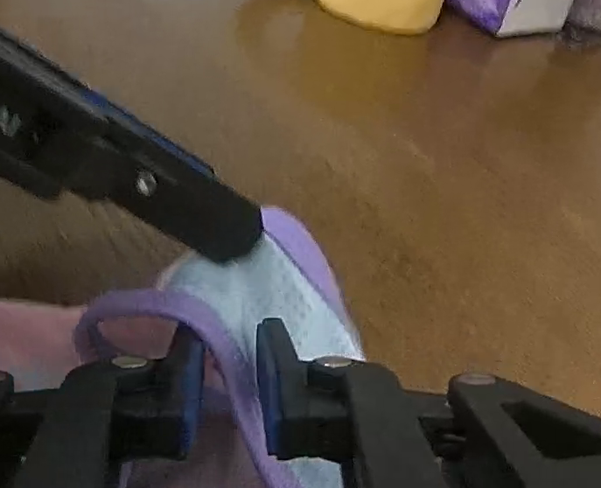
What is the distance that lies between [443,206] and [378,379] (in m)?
0.20

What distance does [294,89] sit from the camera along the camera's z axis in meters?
0.34

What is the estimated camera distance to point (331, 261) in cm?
24.6

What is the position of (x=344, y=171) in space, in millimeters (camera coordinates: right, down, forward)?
(20, -32, 290)

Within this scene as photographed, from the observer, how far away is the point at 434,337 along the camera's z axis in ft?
0.75

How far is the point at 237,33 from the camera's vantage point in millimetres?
370

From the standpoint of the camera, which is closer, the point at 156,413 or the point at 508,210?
the point at 156,413

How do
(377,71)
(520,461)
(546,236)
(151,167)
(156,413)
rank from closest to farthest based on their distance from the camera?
(520,461)
(156,413)
(151,167)
(546,236)
(377,71)

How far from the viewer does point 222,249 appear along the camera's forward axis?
0.17 meters

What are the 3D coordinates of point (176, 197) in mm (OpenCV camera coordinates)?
(-29, -11, 150)

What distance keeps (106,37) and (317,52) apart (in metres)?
0.12

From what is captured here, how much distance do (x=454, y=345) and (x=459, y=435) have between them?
14.4 centimetres

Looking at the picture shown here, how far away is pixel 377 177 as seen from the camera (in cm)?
29.3

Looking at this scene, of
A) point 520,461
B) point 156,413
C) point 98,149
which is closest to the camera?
point 520,461

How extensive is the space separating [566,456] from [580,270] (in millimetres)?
217

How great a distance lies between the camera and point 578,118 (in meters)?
0.39

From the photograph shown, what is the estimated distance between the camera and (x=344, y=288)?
0.24m

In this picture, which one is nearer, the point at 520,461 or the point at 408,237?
the point at 520,461

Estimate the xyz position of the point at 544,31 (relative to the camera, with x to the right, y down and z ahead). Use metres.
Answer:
(0.202, -0.166, 0.486)

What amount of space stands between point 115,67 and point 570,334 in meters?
0.25

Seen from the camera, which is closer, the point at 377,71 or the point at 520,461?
the point at 520,461

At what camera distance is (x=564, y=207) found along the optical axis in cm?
30.9

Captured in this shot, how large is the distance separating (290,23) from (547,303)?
0.24 metres
